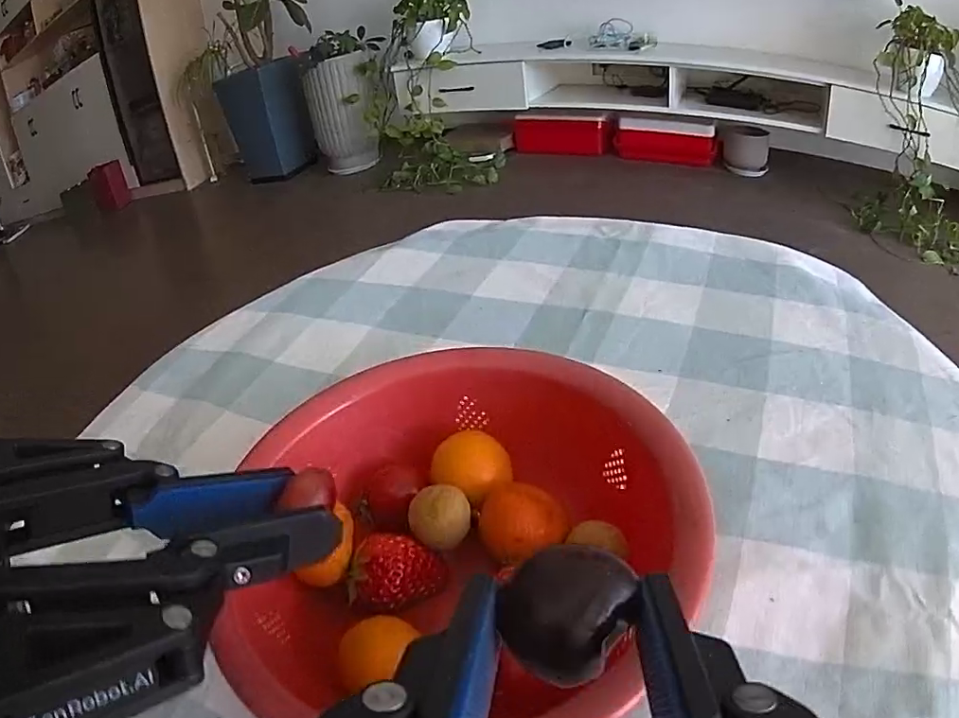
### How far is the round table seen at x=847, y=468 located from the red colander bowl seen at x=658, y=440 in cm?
12.4

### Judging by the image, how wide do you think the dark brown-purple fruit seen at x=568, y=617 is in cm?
2.6

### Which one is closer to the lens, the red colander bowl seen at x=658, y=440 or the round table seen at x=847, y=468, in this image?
red colander bowl

